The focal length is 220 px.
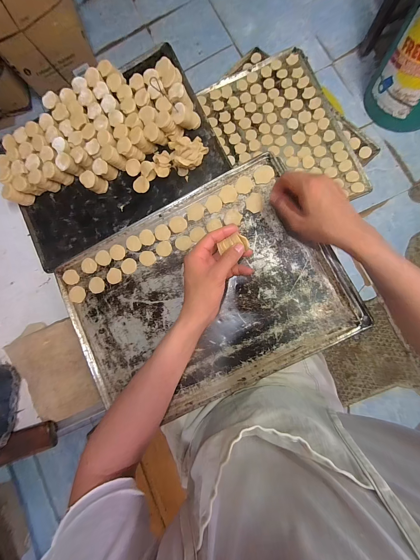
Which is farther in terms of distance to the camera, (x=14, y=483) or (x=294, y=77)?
(x=14, y=483)

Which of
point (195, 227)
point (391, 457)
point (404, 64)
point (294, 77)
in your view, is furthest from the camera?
point (404, 64)

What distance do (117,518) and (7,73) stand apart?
6.669ft

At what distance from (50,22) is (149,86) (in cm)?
140.3

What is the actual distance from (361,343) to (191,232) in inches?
44.60

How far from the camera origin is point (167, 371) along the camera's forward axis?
32.2 centimetres

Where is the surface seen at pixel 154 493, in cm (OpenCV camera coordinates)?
(-25.0, 95.8, 100.8)

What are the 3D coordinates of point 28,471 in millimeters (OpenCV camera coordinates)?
(-949, 1001, 1169)

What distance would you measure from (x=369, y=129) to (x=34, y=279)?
1640 mm

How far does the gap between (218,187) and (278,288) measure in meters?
0.208

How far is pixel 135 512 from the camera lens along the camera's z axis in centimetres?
25.3

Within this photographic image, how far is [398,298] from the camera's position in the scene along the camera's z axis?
0.306 m

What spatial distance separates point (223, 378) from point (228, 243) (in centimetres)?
22.7

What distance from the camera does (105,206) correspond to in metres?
0.464

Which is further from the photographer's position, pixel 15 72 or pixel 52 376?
pixel 15 72

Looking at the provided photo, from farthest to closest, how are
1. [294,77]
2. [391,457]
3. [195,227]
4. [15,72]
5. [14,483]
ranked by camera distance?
[15,72] → [14,483] → [294,77] → [195,227] → [391,457]

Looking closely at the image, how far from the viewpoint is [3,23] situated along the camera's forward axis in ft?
3.581

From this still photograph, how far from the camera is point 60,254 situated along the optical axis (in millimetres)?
463

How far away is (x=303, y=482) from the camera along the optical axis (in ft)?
0.746

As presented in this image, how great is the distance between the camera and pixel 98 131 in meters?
0.431

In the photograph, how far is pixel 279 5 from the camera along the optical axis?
1.210m

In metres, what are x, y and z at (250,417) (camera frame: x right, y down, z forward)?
(0.062, 0.210, 0.343)

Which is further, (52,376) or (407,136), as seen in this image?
(407,136)
